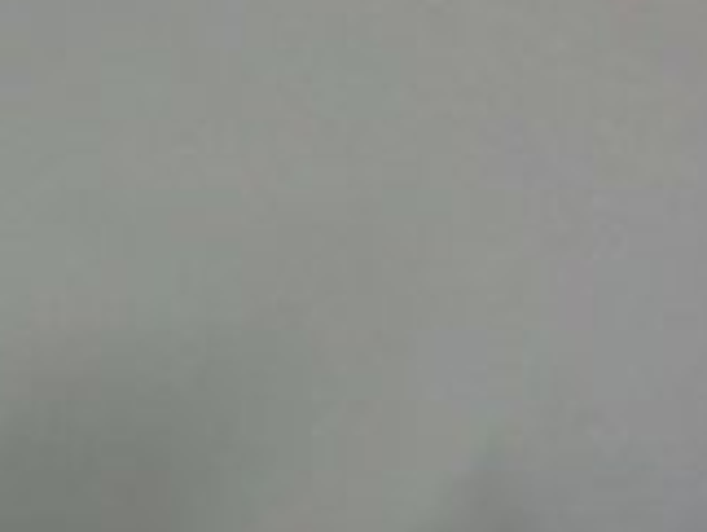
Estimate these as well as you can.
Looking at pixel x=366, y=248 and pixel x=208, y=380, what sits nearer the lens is pixel x=208, y=380.
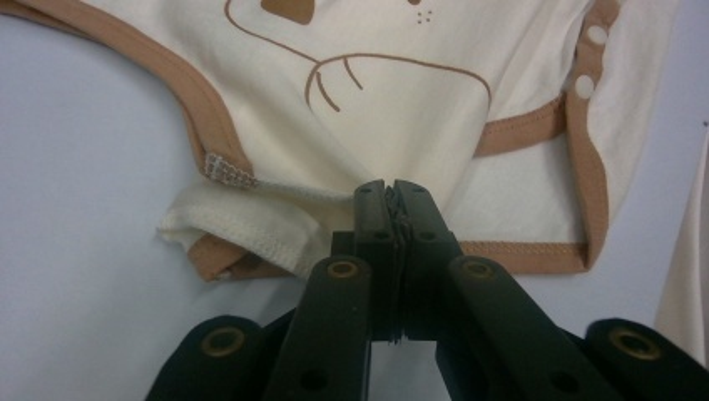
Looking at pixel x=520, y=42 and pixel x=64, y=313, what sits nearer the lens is pixel x=64, y=313.
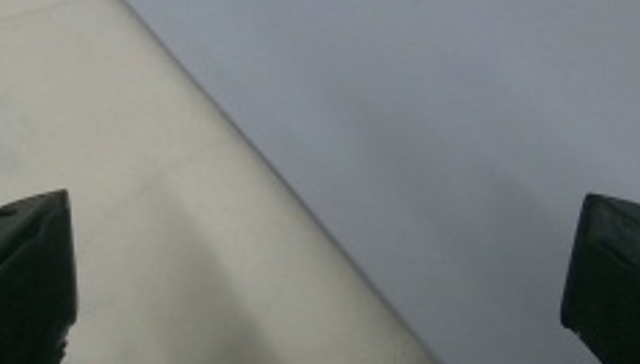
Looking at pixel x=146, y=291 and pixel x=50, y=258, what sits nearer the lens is pixel x=50, y=258.
